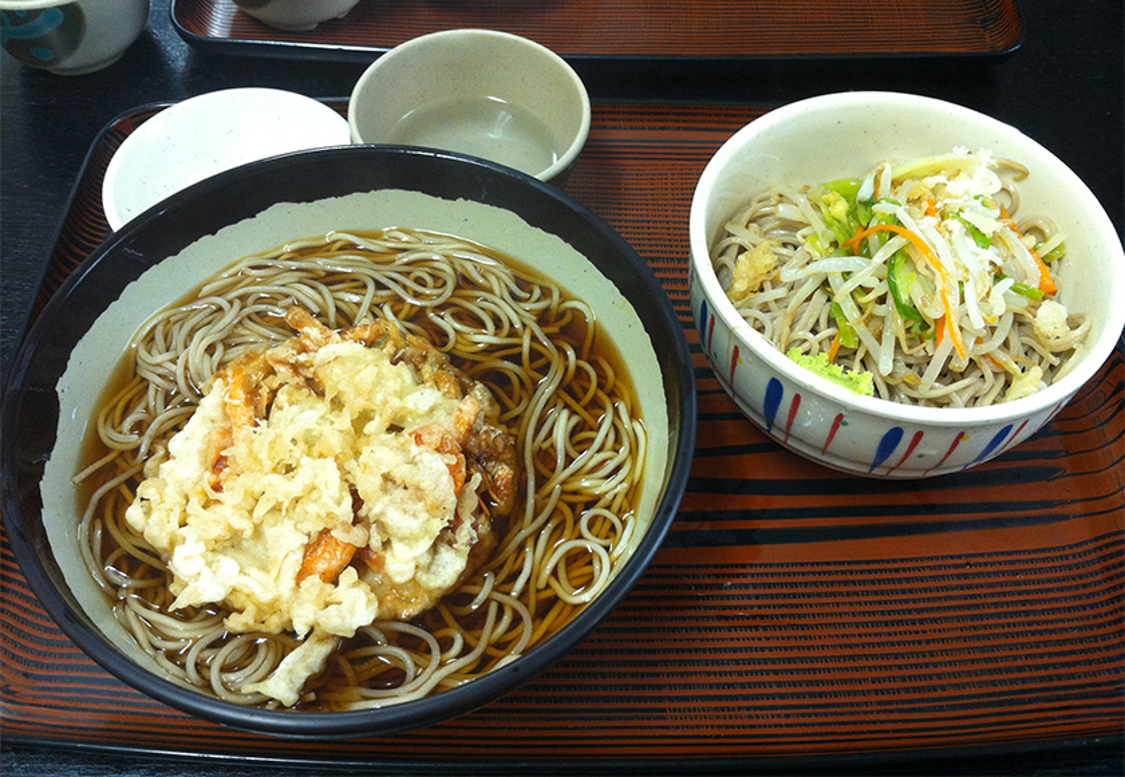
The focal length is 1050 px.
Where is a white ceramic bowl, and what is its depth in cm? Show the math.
Location: (212, 144)
Endpoints: (102, 181), (327, 106)
Apparent size = √((327 − 102)² + (181 − 106)²) = 237 px
Physical size ≈ 8.2 cm
Depth = focal length × physical size ÷ apparent size = 1050 × 8.2 ÷ 237 = 36.3 cm
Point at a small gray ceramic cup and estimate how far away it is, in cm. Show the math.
Location: (474, 102)
Endpoints: (356, 86), (587, 115)
Apparent size = √((587 − 356)² + (115 − 86)²) = 233 px
Physical size ≈ 8.1 cm
Depth = focal length × physical size ÷ apparent size = 1050 × 8.1 ÷ 233 = 36.5 cm
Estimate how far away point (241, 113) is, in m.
0.367
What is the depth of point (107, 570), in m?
0.263
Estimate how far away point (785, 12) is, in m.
0.412
